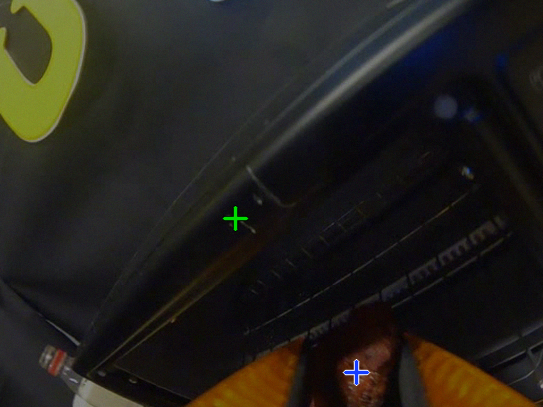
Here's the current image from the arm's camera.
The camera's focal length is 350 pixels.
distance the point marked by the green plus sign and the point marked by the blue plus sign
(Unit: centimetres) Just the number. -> 9.0
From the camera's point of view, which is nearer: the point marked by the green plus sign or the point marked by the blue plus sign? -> point marked by the green plus sign
